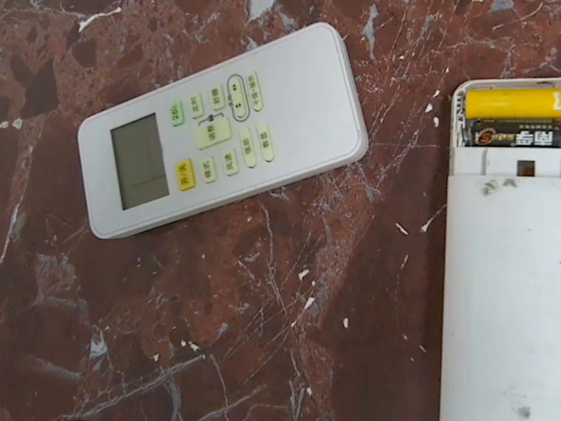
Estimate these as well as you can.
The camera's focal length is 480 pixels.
Does nudging the yellow battery seen at (527, 104) on its right side, as the camera sees it, move it farther or closer, relative to the white remote control seen at (255, 125)? closer
After rotating the frame by 180°, which direction from the white remote control seen at (255, 125), left or right, would you look to find the yellow battery seen at (527, 104)? left
If someone looks at a mirrored copy of this photo, which side, right or left, should they search for the black-and-gold battery seen at (493, 133)? left
